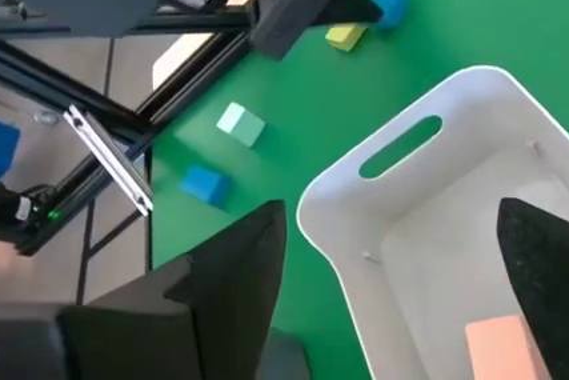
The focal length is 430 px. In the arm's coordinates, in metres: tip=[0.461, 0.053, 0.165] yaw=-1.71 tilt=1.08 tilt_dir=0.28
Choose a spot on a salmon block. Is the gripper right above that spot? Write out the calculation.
Salmon block: at (504, 347)
Spot straight below the gripper: (559, 317)
Error right in the image ~ -0.020 m
Error up in the image ~ -0.015 m
Image right, in the arm's axes = (cos(yaw), sin(yaw)) = (cos(-1.71), sin(-1.71)) = (-0.139, -0.990)
Image up, in the arm's axes = (-sin(yaw), cos(yaw)) = (0.990, -0.139)
Move = error right * image right + error up * image up = -0.020 * (-0.139, -0.990) + (-0.015) * (0.990, -0.139) = (-0.012, 0.022) m
Goal = tip + move = (0.461, 0.053) + (-0.012, 0.022) = (0.449, 0.075) m
Distance to move = sqrt((-0.012)**2 + 0.022**2) = 0.025 m
Lined up (within 0.02 m)? 0.025 >= 0.02, so no
